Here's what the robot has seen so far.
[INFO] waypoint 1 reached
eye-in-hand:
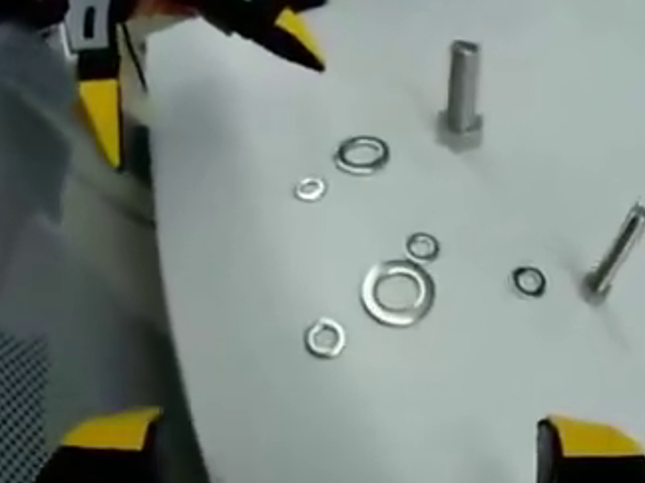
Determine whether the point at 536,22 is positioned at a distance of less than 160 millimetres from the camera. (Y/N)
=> N.
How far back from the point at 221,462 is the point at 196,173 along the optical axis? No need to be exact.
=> The front-to-back separation from the point at 221,462 back to the point at 196,173 is 119 millimetres.
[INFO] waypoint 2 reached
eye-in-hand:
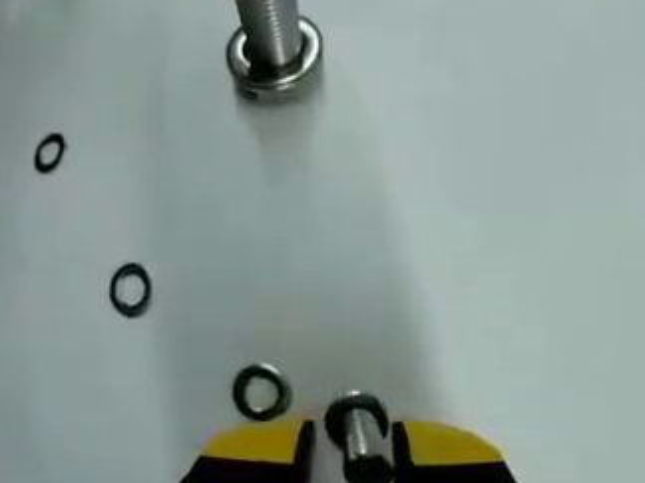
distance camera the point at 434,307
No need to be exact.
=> The point at 434,307 appears at a camera distance of 134 millimetres.
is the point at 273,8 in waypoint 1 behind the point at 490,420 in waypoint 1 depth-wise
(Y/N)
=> Y.
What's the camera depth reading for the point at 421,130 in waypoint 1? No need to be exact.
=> The point at 421,130 in waypoint 1 is at a depth of 275 millimetres.
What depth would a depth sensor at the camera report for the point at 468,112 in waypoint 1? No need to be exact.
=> As far as I can tell, the point at 468,112 in waypoint 1 is 244 millimetres from the camera.
